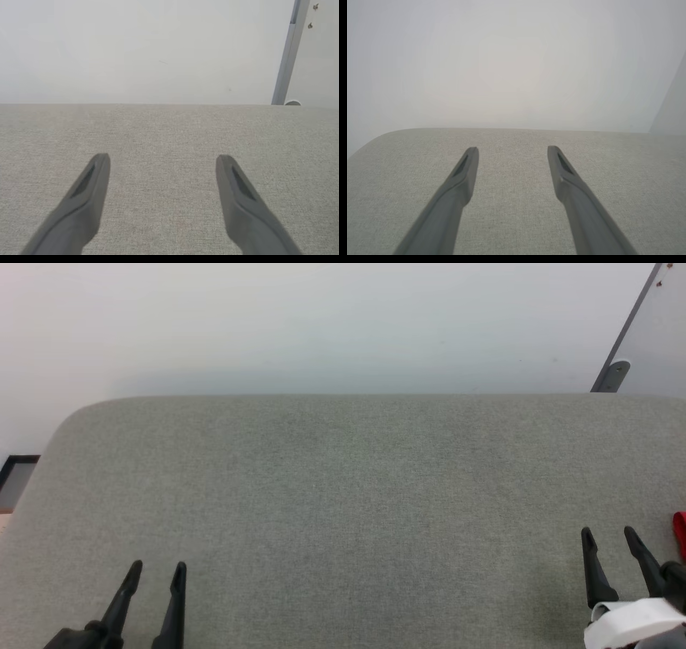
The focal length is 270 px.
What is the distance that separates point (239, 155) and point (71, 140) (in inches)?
8.23

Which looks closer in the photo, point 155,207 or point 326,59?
point 155,207

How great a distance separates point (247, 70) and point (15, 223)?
1.708 ft

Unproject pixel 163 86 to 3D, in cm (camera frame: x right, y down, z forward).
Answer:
(-1.4, -9.4, 61.7)

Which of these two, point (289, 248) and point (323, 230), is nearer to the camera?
point (289, 248)

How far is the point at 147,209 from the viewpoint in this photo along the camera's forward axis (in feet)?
0.811

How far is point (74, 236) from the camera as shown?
0.071 meters

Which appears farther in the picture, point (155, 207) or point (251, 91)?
point (251, 91)

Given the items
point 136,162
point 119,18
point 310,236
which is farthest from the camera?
point 119,18

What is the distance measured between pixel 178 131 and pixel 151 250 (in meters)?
0.178

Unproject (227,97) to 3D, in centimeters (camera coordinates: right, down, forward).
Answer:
(13.3, -6.9, 63.1)

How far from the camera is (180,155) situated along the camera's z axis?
12.49 inches

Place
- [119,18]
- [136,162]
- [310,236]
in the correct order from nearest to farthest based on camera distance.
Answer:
[310,236] < [136,162] < [119,18]

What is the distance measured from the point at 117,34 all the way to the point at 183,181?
39.2 cm

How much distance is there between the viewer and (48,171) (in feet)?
0.954

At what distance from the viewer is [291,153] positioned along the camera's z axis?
0.326 meters

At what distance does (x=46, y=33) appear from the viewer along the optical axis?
21.89 inches

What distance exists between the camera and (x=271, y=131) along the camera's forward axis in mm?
371

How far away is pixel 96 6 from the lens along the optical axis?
1.737 ft

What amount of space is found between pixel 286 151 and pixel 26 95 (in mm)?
579

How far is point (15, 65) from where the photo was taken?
1.942 feet

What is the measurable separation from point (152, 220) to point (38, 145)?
0.620ft

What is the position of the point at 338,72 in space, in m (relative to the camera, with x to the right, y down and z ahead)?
(0.395, -0.128, 0.643)
